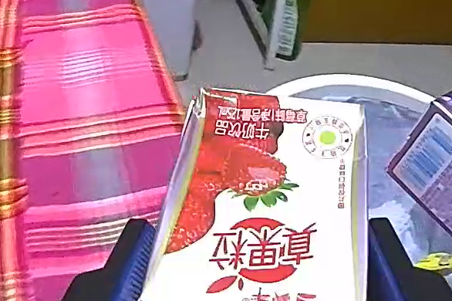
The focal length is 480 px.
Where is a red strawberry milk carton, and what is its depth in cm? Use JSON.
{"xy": [255, 273], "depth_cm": 10.0}
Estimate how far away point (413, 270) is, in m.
0.09
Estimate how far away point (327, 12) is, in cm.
131.6
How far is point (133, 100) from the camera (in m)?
0.30
